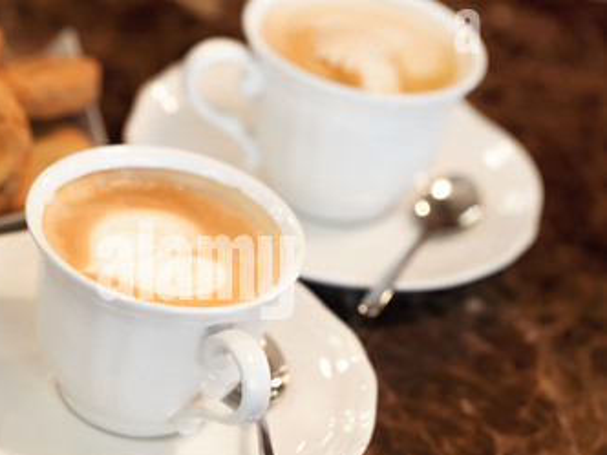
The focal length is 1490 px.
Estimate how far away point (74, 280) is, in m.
0.41
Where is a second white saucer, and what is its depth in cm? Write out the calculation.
Location: (395, 227)
Edge pixels: (128, 117), (534, 238)
Apparent size = sqrt((534 - 128)^2 + (238 - 117)^2) = 424 px
Actual size: about 16.6 cm
Depth = focal length * actual size / apparent size = 1490 * 16.6 / 424 = 58.3 cm
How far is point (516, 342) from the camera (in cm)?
53.5
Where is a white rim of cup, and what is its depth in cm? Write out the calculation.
Location: (170, 163)
Edge pixels: (31, 185), (302, 243)
Apparent size = sqrt((302 - 31)^2 + (243 - 185)^2) = 277 px
Actual size: about 8.5 cm
Depth = focal length * actual size / apparent size = 1490 * 8.5 / 277 = 45.7 cm
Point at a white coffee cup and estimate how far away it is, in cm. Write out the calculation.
Location: (154, 337)
Edge pixels: (92, 150), (194, 428)
Apparent size = sqrt((194 - 92)^2 + (428 - 150)^2) = 296 px
Actual size: about 8.4 cm
Depth = focal length * actual size / apparent size = 1490 * 8.4 / 296 = 42.3 cm
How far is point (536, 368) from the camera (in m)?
0.52
